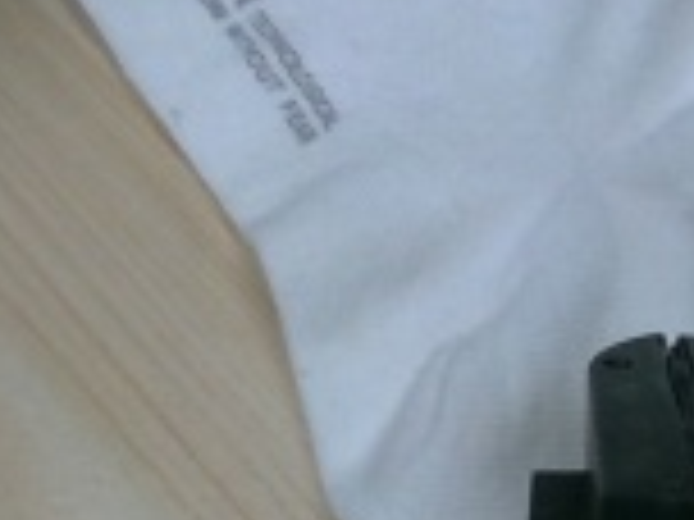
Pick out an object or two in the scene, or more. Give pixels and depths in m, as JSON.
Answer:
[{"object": "white ankle sock", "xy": [463, 102], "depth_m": 0.137}]

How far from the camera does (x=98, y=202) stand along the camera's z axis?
0.518 feet

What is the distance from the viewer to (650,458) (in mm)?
72

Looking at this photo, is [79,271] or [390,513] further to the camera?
[79,271]

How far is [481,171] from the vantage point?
0.13m

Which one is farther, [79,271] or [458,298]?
[79,271]

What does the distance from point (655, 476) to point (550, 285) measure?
4.0 centimetres

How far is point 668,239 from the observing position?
0.11m

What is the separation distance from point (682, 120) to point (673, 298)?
2.8 cm

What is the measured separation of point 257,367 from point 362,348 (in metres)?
0.02

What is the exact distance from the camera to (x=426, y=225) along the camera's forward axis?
122mm

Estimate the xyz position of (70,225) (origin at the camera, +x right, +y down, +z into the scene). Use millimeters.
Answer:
(-38, -4, 157)

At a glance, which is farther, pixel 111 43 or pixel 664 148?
pixel 111 43

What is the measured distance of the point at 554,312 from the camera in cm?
10.4

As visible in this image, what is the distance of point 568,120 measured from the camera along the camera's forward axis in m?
0.13

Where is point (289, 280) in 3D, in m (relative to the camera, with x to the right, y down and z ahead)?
(-0.007, 0.003, 0.137)

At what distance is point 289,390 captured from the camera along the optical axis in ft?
0.43

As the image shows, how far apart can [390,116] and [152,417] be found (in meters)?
0.05
